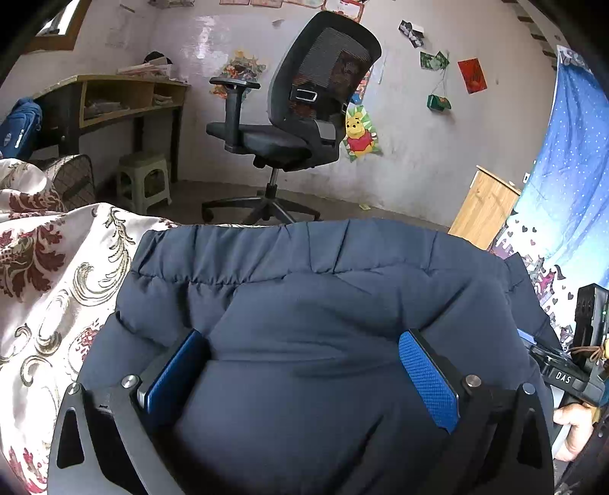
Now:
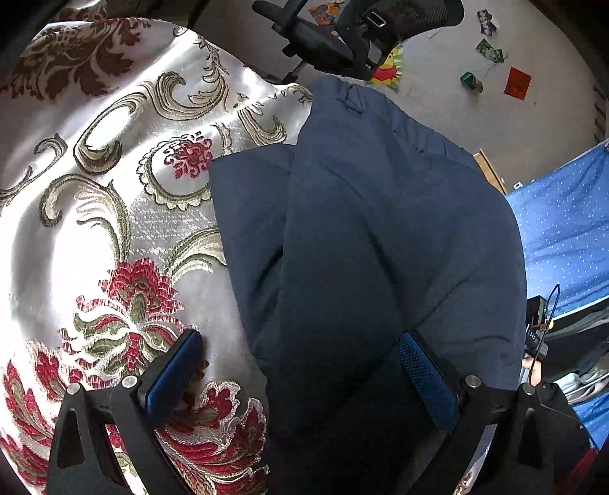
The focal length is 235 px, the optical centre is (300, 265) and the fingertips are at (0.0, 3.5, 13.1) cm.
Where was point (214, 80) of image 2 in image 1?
[118, 258]
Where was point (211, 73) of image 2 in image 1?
[116, 251]
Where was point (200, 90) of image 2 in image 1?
[106, 273]
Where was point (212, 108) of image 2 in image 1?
[118, 286]
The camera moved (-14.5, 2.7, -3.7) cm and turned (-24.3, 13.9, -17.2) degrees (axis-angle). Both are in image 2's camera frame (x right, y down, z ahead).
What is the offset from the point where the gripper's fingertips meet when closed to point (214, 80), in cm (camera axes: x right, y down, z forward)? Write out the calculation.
Match in image 1: (118, 258)
Lens distortion: too large to triangulate
Depth: about 15.4 cm
Right of the camera: about -7.9 cm
Down from the camera: about -16.9 cm
Offset = (right, down, depth) - fingertips = (-7.9, -16.9, 15.4) - (0.0, 3.5, 13.1) = (-7.9, -20.4, 2.3) cm
Between the fingers? no
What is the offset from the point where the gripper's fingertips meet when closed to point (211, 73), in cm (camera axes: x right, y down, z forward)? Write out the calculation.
Match in image 1: (116, 251)
Lens distortion: too large to triangulate
Depth: about 15.2 cm
Right of the camera: about -8.4 cm
Down from the camera: about -17.9 cm
Offset = (right, down, depth) - fingertips = (-8.4, -17.9, 15.2) - (0.0, 3.5, 13.1) = (-8.4, -21.4, 2.1) cm
Between the fingers? no
